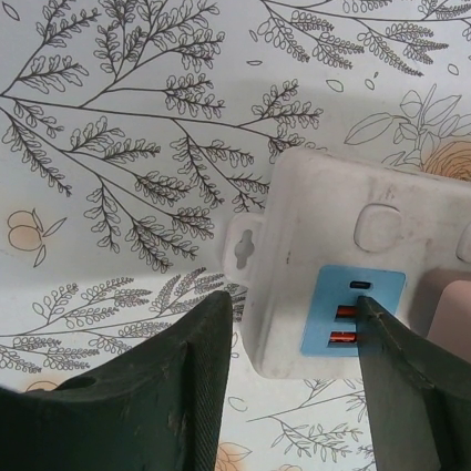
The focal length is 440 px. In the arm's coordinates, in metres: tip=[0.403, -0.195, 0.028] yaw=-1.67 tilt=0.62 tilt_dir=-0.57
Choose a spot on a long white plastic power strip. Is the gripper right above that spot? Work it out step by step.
Long white plastic power strip: pixel (426, 197)
Spot straight below the gripper: (292, 302)
Error right in the image ≈ 0.042 m
Error up in the image ≈ 0.036 m
Image right, in the arm's axes = (cos(yaw), sin(yaw)) = (cos(-1.67), sin(-1.67)) = (-0.099, -0.995)
Image up, in the arm's axes = (-sin(yaw), cos(yaw)) = (0.995, -0.099)
Move = error right × image right + error up × image up = 0.042 × (-0.099, -0.995) + 0.036 × (0.995, -0.099) = (0.032, -0.045) m
Goal = tip + move = (0.403, -0.195) + (0.032, -0.045) = (0.435, -0.240) m
Distance to move = √(0.032² + (-0.045)²) = 0.055 m
Lined up (within 0.02 m)? 0.055 ≥ 0.02, so no
